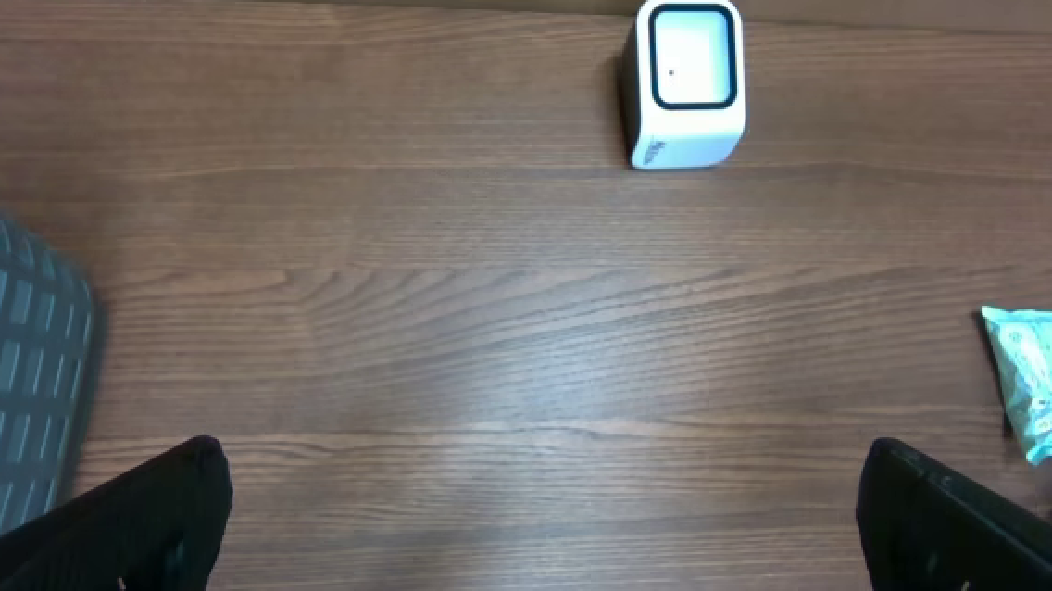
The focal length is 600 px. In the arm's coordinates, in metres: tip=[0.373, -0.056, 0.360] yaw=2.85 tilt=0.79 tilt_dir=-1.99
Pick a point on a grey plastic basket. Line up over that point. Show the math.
Grey plastic basket: at (19, 310)
Spot straight below the gripper: (464, 463)
Error right in the picture ≈ -0.250 m
Error up in the picture ≈ 0.076 m
Picture right, in the arm's axes = (cos(yaw), sin(yaw)) = (cos(2.85), sin(2.85)) = (-0.958, 0.287)
Picture up, in the arm's axes = (-sin(yaw), cos(yaw)) = (-0.287, -0.958)
Move = error right * picture right + error up * picture up = -0.250 * (-0.958, 0.287) + 0.076 * (-0.287, -0.958) = (0.218, -0.145) m
Goal = tip + move = (0.373, -0.056) + (0.218, -0.145) = (0.591, -0.201) m
Distance to move = sqrt(0.218^2 + (-0.145)^2) = 0.262 m
Lined up already (within 0.02 m)? 0.262 >= 0.02, so no
